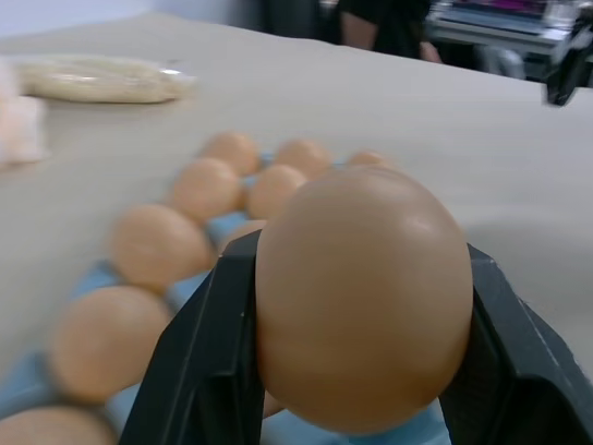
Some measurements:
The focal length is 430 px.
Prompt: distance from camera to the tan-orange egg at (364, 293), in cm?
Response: 6.3

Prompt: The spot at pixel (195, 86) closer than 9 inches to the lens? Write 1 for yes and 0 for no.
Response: 0

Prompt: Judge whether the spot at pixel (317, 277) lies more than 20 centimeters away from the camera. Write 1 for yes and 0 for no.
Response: 0

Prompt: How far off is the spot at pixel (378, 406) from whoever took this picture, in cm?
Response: 6.5

